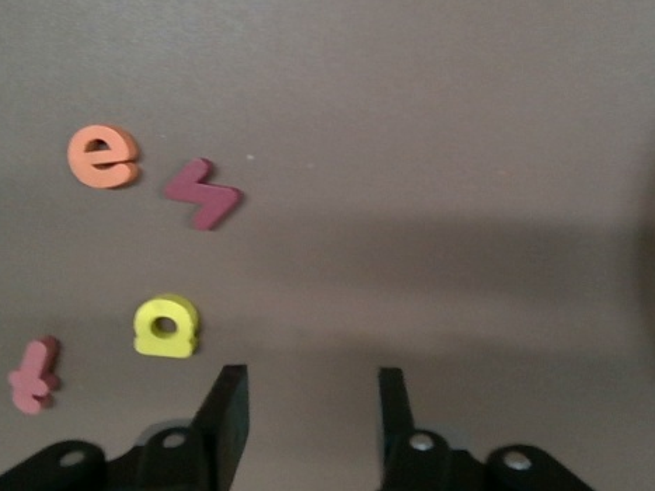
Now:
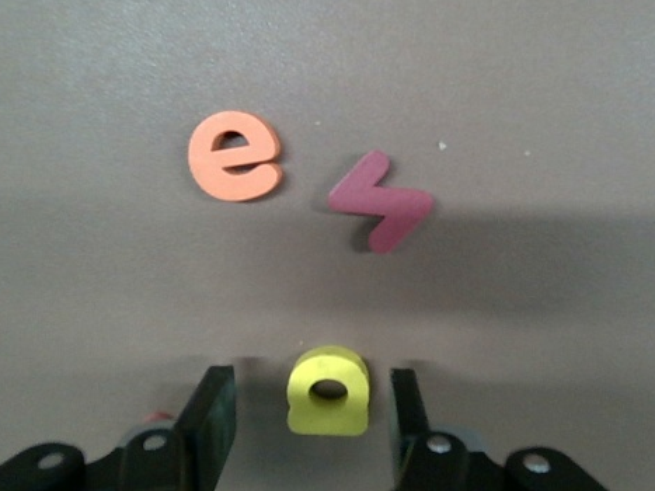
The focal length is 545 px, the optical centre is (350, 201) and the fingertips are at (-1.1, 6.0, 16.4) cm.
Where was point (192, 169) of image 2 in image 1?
[71, 164]
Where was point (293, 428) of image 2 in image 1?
[139, 350]
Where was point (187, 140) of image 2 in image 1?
[67, 143]
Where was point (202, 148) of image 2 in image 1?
[77, 149]
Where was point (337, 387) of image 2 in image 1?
[170, 322]
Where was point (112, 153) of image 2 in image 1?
[16, 148]
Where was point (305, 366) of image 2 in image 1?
[147, 307]
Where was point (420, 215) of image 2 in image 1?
[229, 205]
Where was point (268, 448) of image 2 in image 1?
[122, 364]
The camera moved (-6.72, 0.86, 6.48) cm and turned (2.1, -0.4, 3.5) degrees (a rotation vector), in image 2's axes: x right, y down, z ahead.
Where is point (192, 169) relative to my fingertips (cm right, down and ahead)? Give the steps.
Match in image 1: (71, 164)
Lens distortion: small
Corrected for the turn = (71, 164) rotated by (-2.1, 0.4, -3.5) degrees = (75, 201)
Parallax in x = 75 - 192 = -117 px
Pixels from centre = 75 - 350 = -275 px
Depth = (focal length · move right - pixels from centre · move ahead) / parallax = (545 · (-6.72) - (-275) · 6.48) / (-117) = (-3662.4 - (-1782)) / (-117) = -1880.4 / (-117) = 16.1 cm
Right of the camera = (x - centre x) · depth / focal length = (192 - 350) · 16.1 / 545 = -4.7 cm
Down from the camera = (y - centre y) · depth / focal length = (169 - 201) · 16.1 / 545 = -0.9 cm
From the fingertips = (right, down, depth) - fingertips = (-4.7, -0.9, 16.1) - (-1.1, 6.0, 16.4) = (-3.6, -6.9, -0.3) cm
Between the fingers? no
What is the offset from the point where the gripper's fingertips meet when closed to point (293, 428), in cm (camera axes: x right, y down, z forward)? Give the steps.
Match in image 1: (139, 350)
Lens distortion: small
Corrected for the turn = (139, 350) rotated by (-2.1, 0.4, -3.5) degrees = (151, 384)
Parallax in x = 151 - 293 = -142 px
Pixels from centre = 151 - 350 = -199 px
Depth = (focal length · move right - pixels from centre · move ahead) / parallax = (545 · (-6.72) - (-199) · 6.48) / (-142) = (-3662.4 - (-1289.52)) / (-142) = -2372.88 / (-142) = 16.7 cm
Right of the camera = (x - centre x) · depth / focal length = (293 - 350) · 16.7 / 545 = -1.7 cm
Down from the camera = (y - centre y) · depth / focal length = (428 - 201) · 16.7 / 545 = 7.0 cm
From the fingertips = (right, down, depth) - fingertips = (-1.7, 7.0, 16.7) - (-1.1, 6.0, 16.4) = (-0.6, 1.0, 0.3) cm
Between the fingers? maybe
